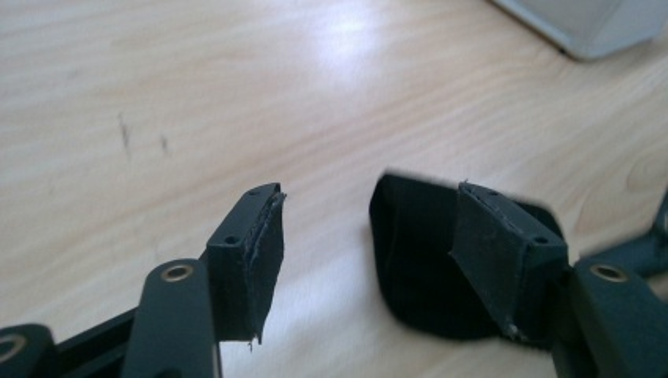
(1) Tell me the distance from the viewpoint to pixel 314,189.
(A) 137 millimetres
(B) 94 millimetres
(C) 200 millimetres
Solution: C
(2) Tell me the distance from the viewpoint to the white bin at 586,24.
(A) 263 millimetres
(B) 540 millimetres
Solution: A
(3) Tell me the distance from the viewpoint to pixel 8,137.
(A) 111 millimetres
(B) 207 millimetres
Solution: B
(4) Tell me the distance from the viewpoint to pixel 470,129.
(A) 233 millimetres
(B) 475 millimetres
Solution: A
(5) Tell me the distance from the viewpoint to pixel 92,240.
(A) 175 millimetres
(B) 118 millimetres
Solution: A
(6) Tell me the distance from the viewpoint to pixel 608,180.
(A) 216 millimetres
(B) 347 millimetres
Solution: A
